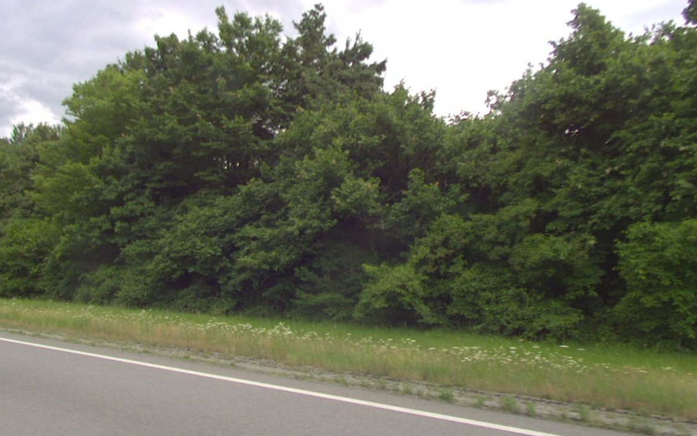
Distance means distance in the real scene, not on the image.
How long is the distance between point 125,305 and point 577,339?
646 inches

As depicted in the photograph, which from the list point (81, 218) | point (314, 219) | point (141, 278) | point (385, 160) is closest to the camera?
point (314, 219)

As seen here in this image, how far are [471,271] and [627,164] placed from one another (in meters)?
4.52

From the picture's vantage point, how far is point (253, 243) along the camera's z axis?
67.9 ft

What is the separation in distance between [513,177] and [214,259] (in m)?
10.5

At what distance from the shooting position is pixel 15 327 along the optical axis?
13183mm

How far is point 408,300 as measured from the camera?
601 inches

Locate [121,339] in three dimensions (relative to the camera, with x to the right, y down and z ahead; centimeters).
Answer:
(-429, 223, 1101)

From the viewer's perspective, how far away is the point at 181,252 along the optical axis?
22.0m

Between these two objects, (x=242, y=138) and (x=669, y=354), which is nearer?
(x=669, y=354)

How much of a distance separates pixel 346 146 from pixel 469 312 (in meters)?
6.08

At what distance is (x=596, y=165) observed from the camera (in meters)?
15.1

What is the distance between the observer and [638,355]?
12598 mm

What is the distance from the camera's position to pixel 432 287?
56.0 feet

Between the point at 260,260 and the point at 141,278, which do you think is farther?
the point at 141,278

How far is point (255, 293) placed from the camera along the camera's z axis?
21083 mm

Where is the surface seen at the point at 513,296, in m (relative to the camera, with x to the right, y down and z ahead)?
(3.93, 1.86, 15.25)

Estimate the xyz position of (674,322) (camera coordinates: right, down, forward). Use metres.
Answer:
(6.45, 2.07, 13.01)

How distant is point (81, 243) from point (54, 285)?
376 centimetres

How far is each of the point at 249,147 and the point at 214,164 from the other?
2305mm

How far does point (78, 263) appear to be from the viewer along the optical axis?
29394 mm

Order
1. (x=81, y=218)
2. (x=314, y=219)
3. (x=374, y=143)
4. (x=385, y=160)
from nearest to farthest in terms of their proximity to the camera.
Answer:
(x=374, y=143)
(x=314, y=219)
(x=385, y=160)
(x=81, y=218)

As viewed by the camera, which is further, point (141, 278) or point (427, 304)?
point (141, 278)
